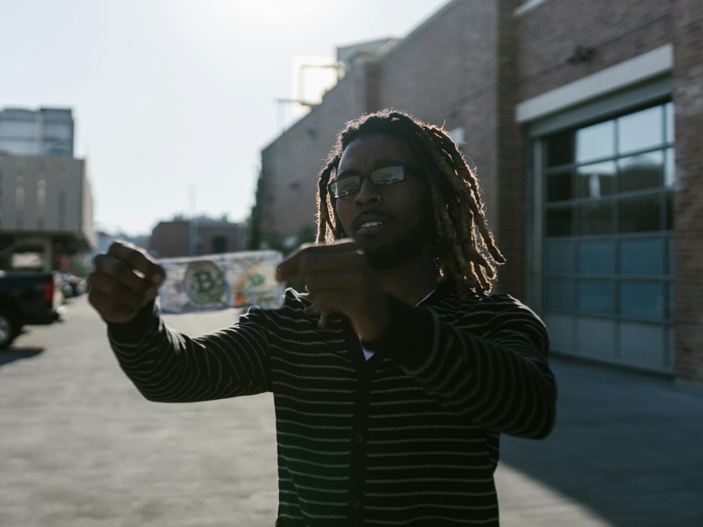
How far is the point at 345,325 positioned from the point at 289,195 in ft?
121

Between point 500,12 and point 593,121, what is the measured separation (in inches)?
127

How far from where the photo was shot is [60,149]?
141 feet

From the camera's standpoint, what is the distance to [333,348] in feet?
5.49

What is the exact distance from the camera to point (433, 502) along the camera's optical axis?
5.10ft

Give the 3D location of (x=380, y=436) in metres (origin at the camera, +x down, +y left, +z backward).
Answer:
(0.39, -0.06, -1.57)

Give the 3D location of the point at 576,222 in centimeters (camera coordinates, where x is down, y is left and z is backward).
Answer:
(-75, -408, -1287)

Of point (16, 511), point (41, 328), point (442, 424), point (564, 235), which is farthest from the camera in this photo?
point (41, 328)

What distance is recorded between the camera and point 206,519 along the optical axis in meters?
4.57

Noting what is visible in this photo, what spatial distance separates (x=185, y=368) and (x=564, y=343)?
40.8 feet

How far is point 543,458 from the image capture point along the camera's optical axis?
20.3 feet

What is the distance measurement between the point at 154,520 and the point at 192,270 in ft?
5.65

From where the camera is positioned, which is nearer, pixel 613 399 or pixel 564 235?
pixel 613 399

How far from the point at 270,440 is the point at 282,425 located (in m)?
5.32

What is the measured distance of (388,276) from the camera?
5.66 feet

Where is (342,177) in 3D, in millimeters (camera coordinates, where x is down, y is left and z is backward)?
(-218, 23, -1760)

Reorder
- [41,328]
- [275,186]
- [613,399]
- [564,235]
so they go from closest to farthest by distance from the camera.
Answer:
[613,399] → [564,235] → [41,328] → [275,186]

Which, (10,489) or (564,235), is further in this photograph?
(564,235)

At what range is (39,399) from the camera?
877cm

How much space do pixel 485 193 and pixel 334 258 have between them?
1370cm

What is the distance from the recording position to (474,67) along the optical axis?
14690 millimetres

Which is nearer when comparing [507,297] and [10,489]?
[507,297]

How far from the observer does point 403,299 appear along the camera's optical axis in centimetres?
180
